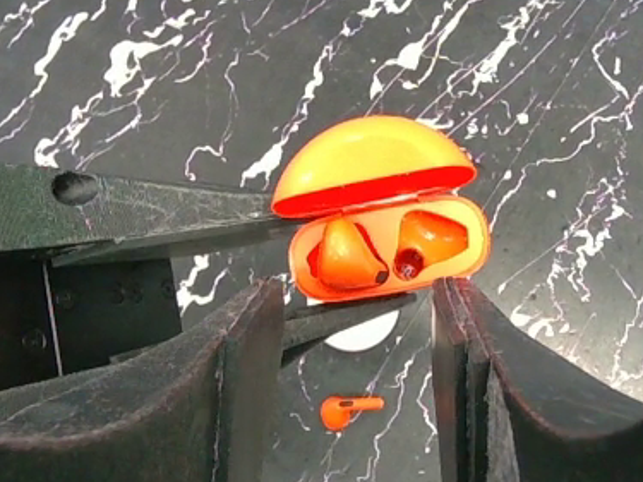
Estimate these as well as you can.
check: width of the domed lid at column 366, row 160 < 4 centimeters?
yes
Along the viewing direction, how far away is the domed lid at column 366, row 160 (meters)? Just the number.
0.148
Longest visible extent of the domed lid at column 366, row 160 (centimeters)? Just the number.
4.0
